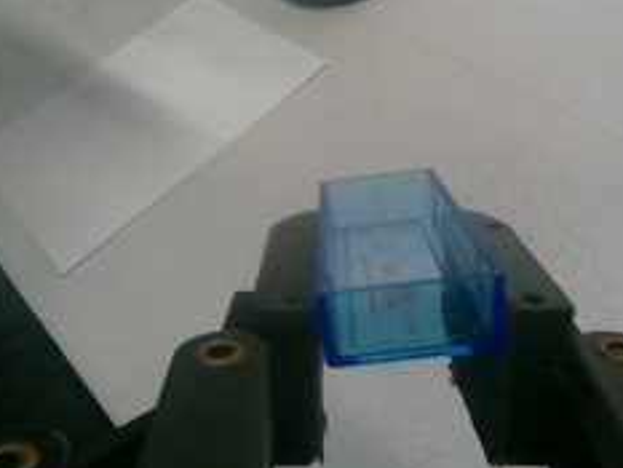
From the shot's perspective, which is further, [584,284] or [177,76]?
[177,76]

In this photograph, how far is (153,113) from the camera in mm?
278

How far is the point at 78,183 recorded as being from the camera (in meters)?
0.26

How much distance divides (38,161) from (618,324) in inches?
9.93

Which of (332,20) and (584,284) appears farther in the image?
(332,20)

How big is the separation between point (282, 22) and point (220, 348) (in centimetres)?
25.4

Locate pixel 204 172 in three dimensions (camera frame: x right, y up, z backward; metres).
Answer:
(-0.045, 0.026, -0.250)

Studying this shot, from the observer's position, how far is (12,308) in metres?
0.24

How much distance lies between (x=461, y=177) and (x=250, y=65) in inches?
4.84

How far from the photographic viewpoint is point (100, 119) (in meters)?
0.28

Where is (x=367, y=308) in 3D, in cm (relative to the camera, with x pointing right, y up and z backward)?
(0.8, -1.0, -7.8)

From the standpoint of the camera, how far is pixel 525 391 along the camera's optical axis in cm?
7.6

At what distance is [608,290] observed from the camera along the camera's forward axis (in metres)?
0.18

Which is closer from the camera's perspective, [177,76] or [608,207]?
[608,207]

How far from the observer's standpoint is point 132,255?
0.23 meters

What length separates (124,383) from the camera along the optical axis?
0.667 ft

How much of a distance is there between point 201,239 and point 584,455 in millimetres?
182
